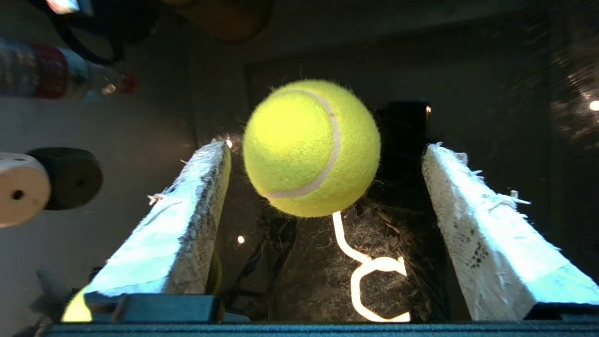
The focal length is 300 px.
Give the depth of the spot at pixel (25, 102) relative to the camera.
27.8 centimetres

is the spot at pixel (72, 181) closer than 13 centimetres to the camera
nope

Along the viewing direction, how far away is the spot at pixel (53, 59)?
26.5 centimetres

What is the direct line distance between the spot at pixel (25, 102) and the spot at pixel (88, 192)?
10.8 centimetres

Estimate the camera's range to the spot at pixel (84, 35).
25.2 centimetres

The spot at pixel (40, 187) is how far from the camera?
24.4 centimetres

